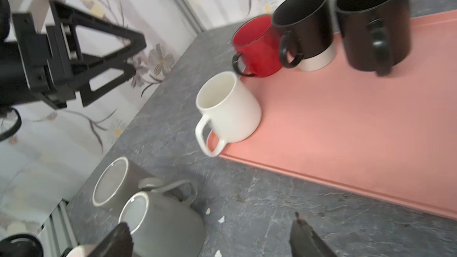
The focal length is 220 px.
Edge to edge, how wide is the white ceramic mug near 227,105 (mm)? 105 millimeters.
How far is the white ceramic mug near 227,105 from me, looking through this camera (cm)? 33.5 centimeters.
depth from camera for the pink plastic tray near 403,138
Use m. 0.247 meters.
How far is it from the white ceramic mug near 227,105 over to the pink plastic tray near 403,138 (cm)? 21.4 centimeters.
